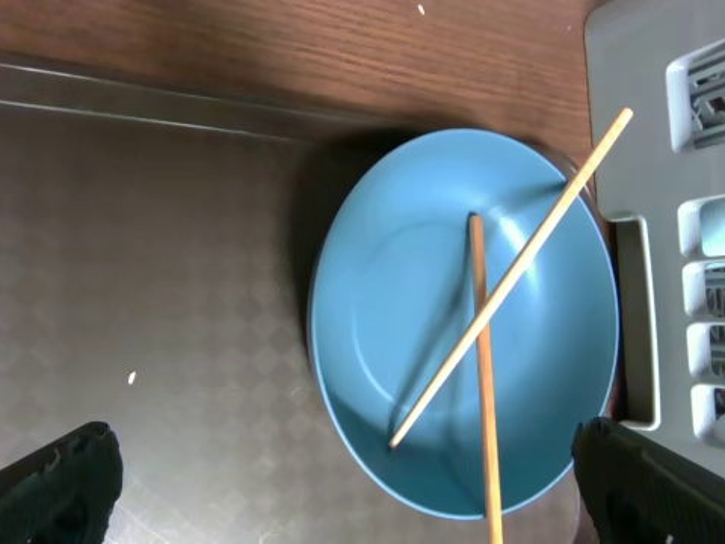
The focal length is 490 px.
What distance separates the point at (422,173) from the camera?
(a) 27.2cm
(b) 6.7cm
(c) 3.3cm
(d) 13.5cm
(a)
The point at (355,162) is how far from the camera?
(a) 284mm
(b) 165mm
(a)
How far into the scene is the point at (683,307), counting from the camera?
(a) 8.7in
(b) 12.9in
(b)
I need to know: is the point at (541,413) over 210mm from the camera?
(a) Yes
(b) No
(a)
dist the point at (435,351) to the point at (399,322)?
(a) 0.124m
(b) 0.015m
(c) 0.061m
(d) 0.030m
(d)
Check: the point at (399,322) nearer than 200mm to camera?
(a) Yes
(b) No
(b)
